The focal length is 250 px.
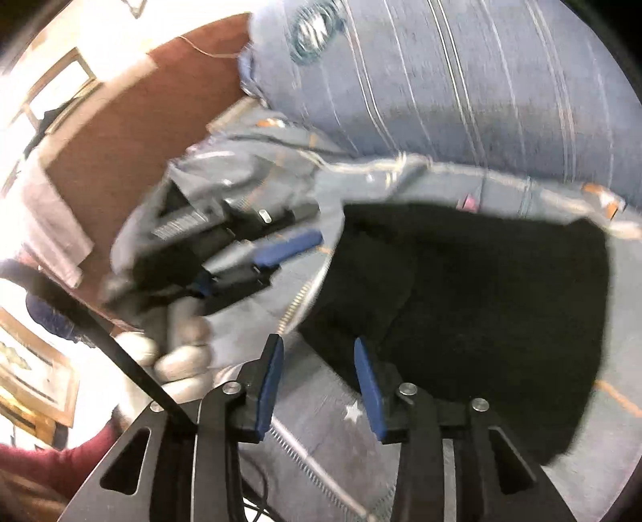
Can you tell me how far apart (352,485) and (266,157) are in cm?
47.6

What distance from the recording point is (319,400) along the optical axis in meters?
0.191

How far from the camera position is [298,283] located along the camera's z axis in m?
0.282

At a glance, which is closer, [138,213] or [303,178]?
[138,213]

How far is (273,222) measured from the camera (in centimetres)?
17.6

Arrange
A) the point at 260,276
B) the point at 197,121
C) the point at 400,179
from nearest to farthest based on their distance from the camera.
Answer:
the point at 260,276
the point at 400,179
the point at 197,121

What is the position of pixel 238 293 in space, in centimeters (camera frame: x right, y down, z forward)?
(-7.4, 1.6, 22.3)

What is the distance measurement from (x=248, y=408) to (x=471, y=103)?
1.346 feet

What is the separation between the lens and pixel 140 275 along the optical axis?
0.140 meters

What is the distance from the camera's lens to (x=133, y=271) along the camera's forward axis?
0.136m

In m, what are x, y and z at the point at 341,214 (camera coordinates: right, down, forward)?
(0.032, -0.084, 0.330)

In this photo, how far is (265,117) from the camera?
0.470 meters

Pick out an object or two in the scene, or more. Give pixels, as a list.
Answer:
- pants (462,305)

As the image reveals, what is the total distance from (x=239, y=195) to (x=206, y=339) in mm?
300

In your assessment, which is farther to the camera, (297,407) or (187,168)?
(187,168)

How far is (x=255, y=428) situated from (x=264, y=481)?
17.9 centimetres

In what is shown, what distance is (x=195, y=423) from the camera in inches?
2.42

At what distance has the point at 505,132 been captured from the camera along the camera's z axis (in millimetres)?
229
